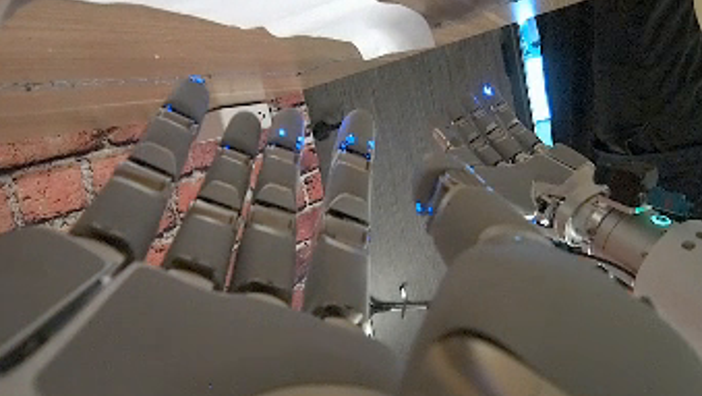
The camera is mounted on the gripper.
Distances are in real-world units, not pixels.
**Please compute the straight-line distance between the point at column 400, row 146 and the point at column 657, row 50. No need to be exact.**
About 1126 millimeters apart.

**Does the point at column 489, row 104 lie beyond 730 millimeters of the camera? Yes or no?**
no

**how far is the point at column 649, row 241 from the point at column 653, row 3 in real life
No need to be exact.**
I get 927 millimeters.

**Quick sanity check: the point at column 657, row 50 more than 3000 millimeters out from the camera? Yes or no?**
no

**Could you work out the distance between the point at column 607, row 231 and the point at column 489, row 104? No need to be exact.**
Somewhere around 189 millimeters.

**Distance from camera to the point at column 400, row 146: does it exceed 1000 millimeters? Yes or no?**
yes

